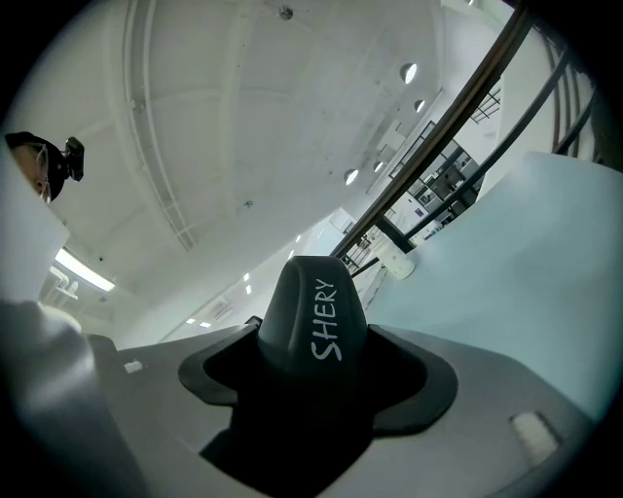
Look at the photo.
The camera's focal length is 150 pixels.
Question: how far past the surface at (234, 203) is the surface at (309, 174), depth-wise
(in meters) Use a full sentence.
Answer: The additional distance from the camera to the surface at (309, 174), beyond the surface at (234, 203), is 1.20 meters.

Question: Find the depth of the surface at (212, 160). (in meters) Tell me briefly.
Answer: The camera depth at the surface at (212, 160) is 2.08 meters.

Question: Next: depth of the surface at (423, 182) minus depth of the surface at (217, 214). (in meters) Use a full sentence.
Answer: The range offset of the surface at (423, 182) beyond the surface at (217, 214) is 2.59 meters.

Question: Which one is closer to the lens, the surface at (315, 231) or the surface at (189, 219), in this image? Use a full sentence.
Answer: Of the surface at (189, 219) and the surface at (315, 231), the one nearer the lens is the surface at (189, 219).

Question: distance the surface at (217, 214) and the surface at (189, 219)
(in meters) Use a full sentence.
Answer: Measured point to point, the surface at (217, 214) and the surface at (189, 219) are 0.66 meters apart.

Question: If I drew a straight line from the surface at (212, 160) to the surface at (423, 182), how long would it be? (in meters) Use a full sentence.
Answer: Going straight from the surface at (212, 160) to the surface at (423, 182) covers 8.09 meters.

